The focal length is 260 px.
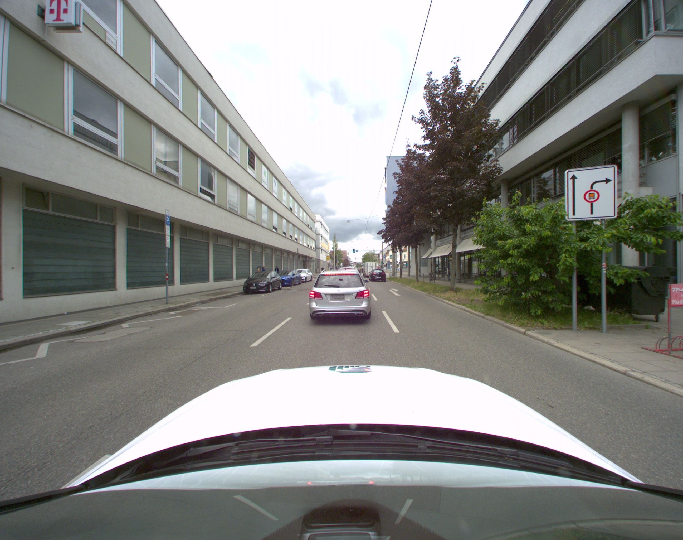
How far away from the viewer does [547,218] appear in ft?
19.0

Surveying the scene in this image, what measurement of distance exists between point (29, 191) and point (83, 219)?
59.4 inches

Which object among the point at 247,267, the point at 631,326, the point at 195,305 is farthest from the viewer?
the point at 247,267

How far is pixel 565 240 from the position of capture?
5930 millimetres

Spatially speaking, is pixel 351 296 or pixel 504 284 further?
pixel 504 284

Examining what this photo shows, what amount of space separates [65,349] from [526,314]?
36.5 ft

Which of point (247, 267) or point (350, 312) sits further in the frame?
point (247, 267)

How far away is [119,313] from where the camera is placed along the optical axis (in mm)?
8907

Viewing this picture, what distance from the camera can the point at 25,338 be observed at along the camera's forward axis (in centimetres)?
581

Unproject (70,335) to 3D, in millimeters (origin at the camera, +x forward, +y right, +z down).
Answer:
(6522, -7045, 1694)

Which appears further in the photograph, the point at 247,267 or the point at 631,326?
the point at 247,267

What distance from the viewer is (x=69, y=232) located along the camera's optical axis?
897 cm

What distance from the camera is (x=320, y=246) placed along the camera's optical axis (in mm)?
66531

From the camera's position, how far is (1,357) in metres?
4.91

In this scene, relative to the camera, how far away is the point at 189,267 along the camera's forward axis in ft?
50.2

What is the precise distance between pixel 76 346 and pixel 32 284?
4.87m

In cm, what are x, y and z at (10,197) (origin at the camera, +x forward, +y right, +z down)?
(733, -964, -200)

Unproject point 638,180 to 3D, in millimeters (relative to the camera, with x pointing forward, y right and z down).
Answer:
(9249, 10569, -3132)

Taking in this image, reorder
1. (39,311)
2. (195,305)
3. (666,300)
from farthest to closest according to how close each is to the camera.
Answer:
(195,305)
(39,311)
(666,300)

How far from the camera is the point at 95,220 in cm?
1014

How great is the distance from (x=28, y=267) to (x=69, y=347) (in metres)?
4.83

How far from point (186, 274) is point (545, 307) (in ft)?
56.5

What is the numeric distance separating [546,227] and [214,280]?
1883 centimetres
